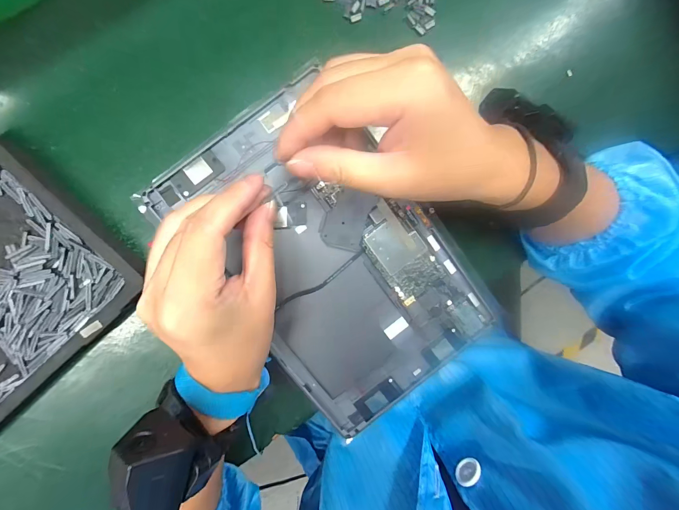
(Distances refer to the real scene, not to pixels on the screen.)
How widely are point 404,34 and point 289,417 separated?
35.3 centimetres

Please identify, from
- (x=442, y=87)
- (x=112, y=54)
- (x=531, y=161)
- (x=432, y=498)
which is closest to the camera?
(x=442, y=87)

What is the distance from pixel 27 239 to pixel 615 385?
44.7 centimetres

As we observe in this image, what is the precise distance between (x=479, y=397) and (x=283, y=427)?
6.98 inches

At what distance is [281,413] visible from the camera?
27.5cm

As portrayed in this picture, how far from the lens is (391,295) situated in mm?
250

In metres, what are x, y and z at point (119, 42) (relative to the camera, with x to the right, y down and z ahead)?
(-0.163, -0.157, 0.222)

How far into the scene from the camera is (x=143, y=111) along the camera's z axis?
239 millimetres

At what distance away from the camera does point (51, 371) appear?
0.231 metres

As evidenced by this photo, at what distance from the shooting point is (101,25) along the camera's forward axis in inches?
8.57

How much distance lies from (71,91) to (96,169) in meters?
0.059

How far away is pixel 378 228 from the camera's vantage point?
0.796 ft

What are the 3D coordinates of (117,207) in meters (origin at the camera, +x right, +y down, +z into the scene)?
(-0.172, -0.037, 0.233)

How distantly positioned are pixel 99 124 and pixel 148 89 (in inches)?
1.89

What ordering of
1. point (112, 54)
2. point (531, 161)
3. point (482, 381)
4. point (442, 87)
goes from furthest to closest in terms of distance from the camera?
1. point (482, 381)
2. point (112, 54)
3. point (531, 161)
4. point (442, 87)

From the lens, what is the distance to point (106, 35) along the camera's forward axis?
0.220 meters

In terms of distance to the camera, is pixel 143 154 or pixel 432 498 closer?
pixel 432 498

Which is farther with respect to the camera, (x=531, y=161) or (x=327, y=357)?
(x=327, y=357)

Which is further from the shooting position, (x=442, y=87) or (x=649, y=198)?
(x=649, y=198)

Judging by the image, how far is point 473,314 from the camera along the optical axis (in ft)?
0.853

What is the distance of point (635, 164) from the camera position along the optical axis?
0.222 meters

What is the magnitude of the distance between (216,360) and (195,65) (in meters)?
0.225

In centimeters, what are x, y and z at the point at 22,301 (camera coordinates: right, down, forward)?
(-24.0, 3.5, 22.7)
